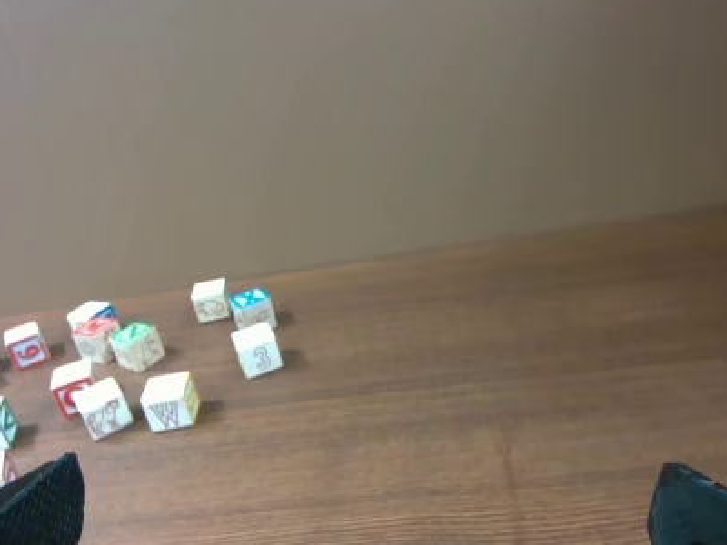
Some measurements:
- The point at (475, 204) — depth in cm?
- 61.2 cm
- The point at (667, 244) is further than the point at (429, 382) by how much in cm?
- 12.4 cm
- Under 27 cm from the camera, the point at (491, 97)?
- no
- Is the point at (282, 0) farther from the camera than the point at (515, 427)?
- yes
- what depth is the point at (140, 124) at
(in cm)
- 57.5 cm
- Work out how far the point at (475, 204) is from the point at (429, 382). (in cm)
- 25.0 cm
